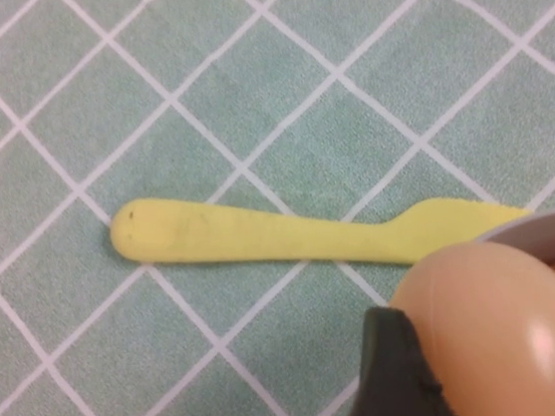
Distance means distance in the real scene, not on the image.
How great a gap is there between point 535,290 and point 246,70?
0.153 metres

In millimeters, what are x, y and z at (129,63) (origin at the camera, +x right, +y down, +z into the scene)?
(-60, -59, 253)

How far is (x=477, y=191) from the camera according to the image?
0.666ft

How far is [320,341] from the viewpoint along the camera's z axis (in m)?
0.203

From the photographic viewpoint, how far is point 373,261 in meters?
0.202

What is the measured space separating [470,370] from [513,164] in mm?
110

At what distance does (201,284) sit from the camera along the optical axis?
0.219 m

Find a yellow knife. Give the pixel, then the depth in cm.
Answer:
(295, 231), 20.8 cm

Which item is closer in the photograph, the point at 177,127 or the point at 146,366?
the point at 146,366

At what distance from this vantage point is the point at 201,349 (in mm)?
212

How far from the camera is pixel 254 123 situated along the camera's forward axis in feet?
0.757

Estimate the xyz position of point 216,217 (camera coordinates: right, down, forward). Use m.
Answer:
(-0.022, 0.003, 0.217)

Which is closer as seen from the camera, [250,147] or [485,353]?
[485,353]

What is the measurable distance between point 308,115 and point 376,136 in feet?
0.088

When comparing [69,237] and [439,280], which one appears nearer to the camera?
[439,280]

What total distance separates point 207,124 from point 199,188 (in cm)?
2.6

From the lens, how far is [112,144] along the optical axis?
0.244 m

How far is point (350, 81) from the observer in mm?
226
